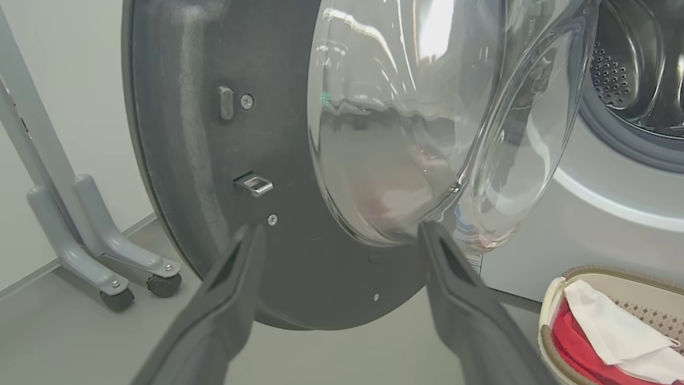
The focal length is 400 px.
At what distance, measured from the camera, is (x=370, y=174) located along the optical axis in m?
0.252

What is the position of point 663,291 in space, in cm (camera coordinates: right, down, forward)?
(42.1, 13.0, 52.7)

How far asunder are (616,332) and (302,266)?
0.468 meters

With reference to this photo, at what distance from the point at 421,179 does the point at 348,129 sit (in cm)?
6.1

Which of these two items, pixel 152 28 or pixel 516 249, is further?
pixel 516 249

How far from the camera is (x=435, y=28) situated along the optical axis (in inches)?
8.49

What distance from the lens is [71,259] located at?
2.474 ft

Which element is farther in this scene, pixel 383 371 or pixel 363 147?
pixel 383 371

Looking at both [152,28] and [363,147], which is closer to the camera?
[152,28]

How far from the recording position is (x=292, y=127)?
0.225 meters

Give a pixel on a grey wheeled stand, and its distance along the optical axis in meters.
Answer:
[83, 236], 0.772 meters

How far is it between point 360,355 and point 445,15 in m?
0.546

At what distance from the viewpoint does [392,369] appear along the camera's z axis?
60.9cm

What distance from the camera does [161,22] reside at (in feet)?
0.531

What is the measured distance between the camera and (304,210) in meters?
0.254

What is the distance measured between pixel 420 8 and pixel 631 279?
1.731ft

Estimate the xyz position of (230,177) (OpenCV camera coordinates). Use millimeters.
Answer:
(-58, -7, 208)

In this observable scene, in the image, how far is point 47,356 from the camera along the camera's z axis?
65.7 centimetres
